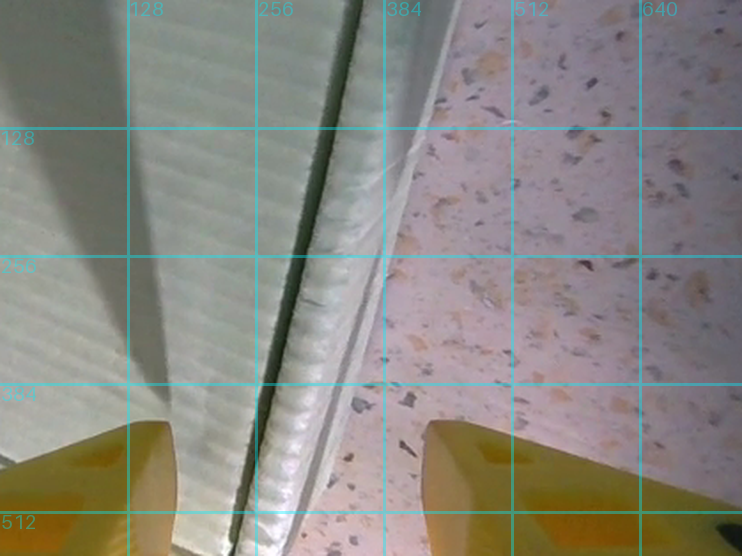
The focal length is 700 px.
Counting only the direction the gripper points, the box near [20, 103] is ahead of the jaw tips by 0.023m.
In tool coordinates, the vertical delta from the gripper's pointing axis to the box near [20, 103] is 0.042m up.
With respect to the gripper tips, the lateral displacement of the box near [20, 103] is 0.038m to the left.
